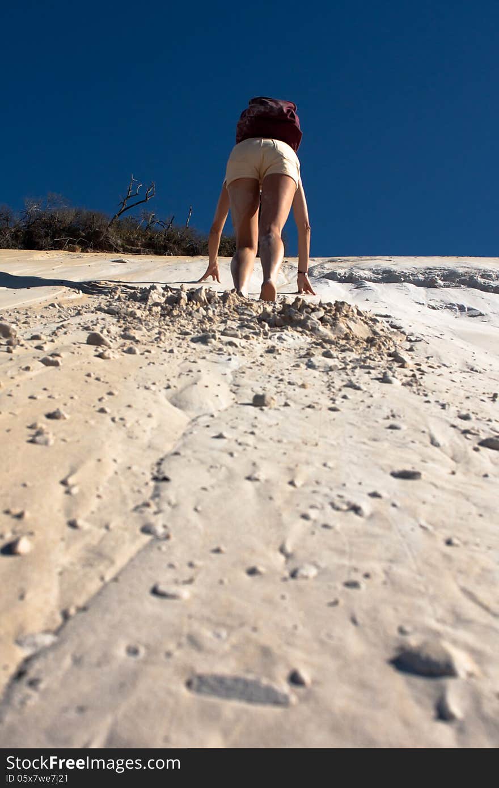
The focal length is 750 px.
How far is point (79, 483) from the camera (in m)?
2.10
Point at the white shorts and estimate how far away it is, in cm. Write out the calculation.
Location: (262, 160)
Edge pixels: (227, 161), (298, 159)
Size in pixels = sqrt((298 - 227)^2 + (161 - 159)^2) = 71 px
Actual size ≈ 38.0 cm
Depth = focal length * actual size / size in pixels = 750 * 38.0 / 71 = 401.4 cm
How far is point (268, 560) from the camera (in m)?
1.92
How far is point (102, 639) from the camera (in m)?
1.77
